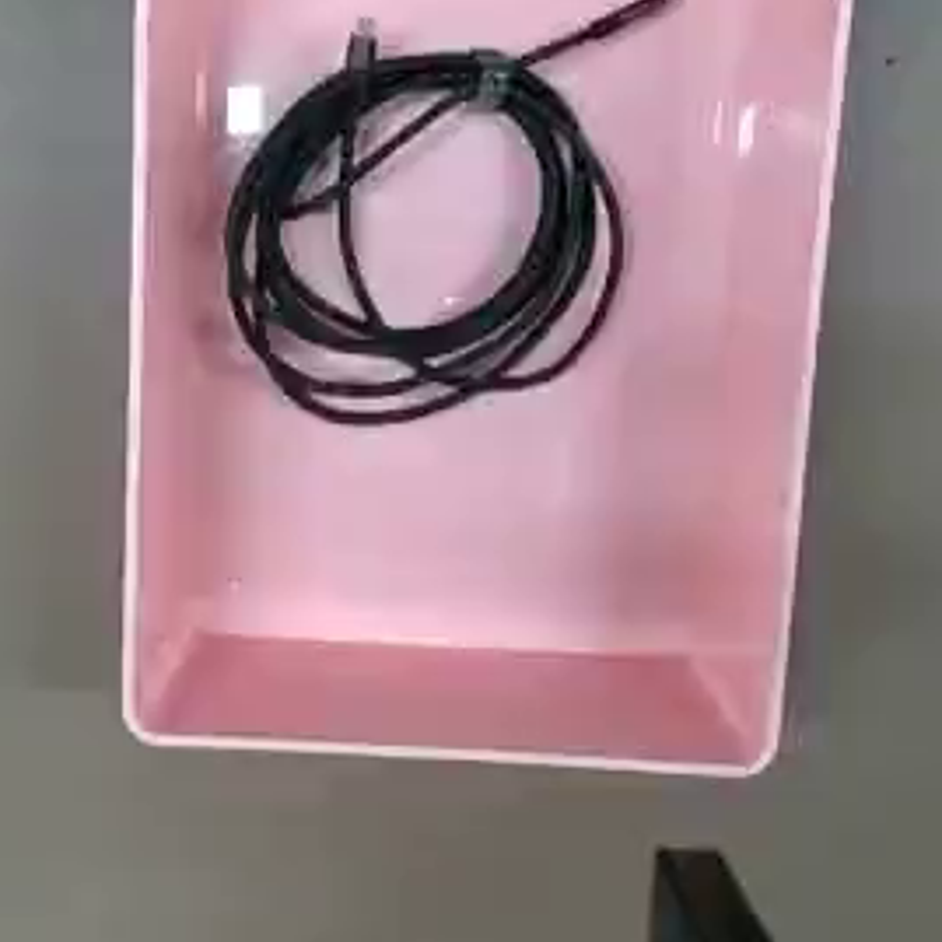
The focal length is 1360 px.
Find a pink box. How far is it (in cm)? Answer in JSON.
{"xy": [449, 702], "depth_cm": 54.7}
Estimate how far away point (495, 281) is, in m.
0.573
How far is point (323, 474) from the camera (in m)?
0.591
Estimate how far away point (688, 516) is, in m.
0.588
